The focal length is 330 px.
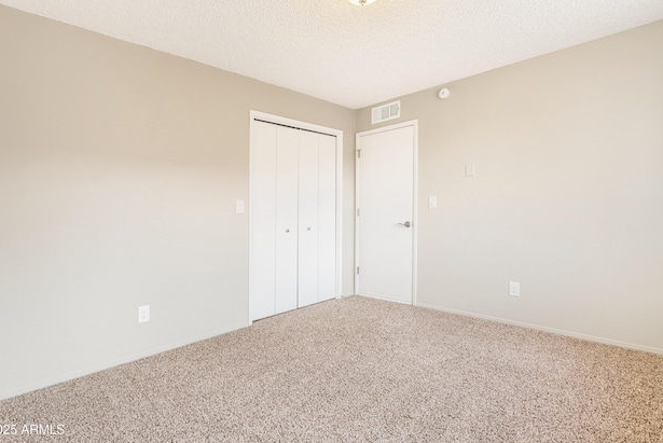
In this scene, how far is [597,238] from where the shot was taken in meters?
2.48

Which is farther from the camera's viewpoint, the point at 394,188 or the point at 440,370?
the point at 394,188

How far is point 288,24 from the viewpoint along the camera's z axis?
2162mm

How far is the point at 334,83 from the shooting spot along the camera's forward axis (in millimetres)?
3189

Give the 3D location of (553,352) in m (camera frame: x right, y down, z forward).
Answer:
(1.59, 0.94, 2.34)

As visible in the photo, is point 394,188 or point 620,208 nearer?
point 620,208

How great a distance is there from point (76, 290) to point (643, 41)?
4190mm

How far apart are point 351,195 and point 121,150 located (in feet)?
8.13

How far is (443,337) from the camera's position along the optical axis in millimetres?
2668

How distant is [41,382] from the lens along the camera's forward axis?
1974mm

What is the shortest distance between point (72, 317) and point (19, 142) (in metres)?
1.10

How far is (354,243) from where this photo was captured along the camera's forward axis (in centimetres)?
409

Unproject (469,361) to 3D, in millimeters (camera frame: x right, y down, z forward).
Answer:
(942, 956, 2240)

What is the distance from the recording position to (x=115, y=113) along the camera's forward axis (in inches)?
89.2

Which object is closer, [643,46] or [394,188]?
[643,46]

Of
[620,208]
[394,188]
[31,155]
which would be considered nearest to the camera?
[31,155]

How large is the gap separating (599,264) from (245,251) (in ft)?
9.41

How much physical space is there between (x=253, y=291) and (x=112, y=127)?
176 centimetres

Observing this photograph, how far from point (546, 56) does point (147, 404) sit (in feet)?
12.2

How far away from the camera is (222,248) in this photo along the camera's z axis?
2.85 metres

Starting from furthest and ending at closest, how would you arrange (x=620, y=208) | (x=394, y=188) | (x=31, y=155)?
(x=394, y=188) > (x=620, y=208) > (x=31, y=155)

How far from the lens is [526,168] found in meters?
2.81

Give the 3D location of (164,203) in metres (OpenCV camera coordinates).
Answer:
(-1.27, -0.14, 2.50)
